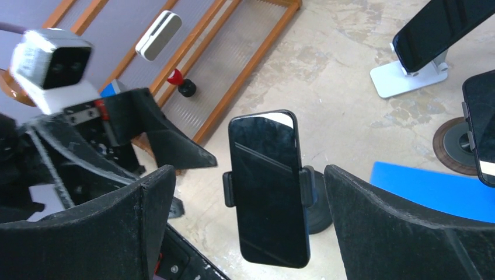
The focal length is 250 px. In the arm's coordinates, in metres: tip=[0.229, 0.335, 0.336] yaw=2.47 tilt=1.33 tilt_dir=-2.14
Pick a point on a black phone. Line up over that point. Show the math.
Black phone: pixel (448, 18)
Spot straight below the gripper: (289, 198)
Error right in the picture: about 0.208 m
Error up in the picture: about 0.242 m
Picture right, in the arm's axes = (cos(yaw), sin(yaw)) = (cos(2.47), sin(2.47)) = (-0.783, 0.622)
Picture up, in the arm's axes = (-sin(yaw), cos(yaw)) = (-0.622, -0.783)
Move = error right * picture right + error up * picture up = 0.208 * (-0.783, 0.622) + 0.242 * (-0.622, -0.783) = (-0.313, -0.060) m
Goal = tip + move = (0.229, 0.335) + (-0.313, -0.060) = (-0.084, 0.275) m
Length of the move = sqrt((-0.313)^2 + (-0.060)^2) = 0.319 m
Lined up before moving (within 0.02 m)? 0.319 >= 0.02, so no
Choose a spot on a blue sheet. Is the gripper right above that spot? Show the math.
Blue sheet: pixel (454, 195)
Spot straight below the gripper: (289, 198)
Error right in the picture: about 0.189 m
Error up in the picture: about 0.030 m
Picture right, in the arm's axes = (cos(yaw), sin(yaw)) = (cos(2.47), sin(2.47)) = (-0.783, 0.622)
Picture up, in the arm's axes = (-sin(yaw), cos(yaw)) = (-0.622, -0.783)
Move = error right * picture right + error up * picture up = 0.189 * (-0.783, 0.622) + 0.030 * (-0.622, -0.783) = (-0.167, 0.094) m
Goal = tip + move = (0.229, 0.335) + (-0.167, 0.094) = (0.062, 0.429) m
Length of the move = sqrt((-0.167)^2 + 0.094^2) = 0.192 m
Lined up (within 0.02 m)? 0.192 >= 0.02, so no
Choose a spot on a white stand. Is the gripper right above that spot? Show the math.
White stand: pixel (396, 81)
Spot straight below the gripper: (289, 198)
Error right in the picture: about 0.153 m
Error up in the picture: about 0.234 m
Picture right, in the arm's axes = (cos(yaw), sin(yaw)) = (cos(2.47), sin(2.47)) = (-0.783, 0.622)
Picture up, in the arm's axes = (-sin(yaw), cos(yaw)) = (-0.622, -0.783)
Move = error right * picture right + error up * picture up = 0.153 * (-0.783, 0.622) + 0.234 * (-0.622, -0.783) = (-0.265, -0.088) m
Goal = tip + move = (0.229, 0.335) + (-0.265, -0.088) = (-0.036, 0.247) m
Length of the move = sqrt((-0.265)^2 + (-0.088)^2) = 0.279 m
Lined up (within 0.02 m)? 0.279 >= 0.02, so no
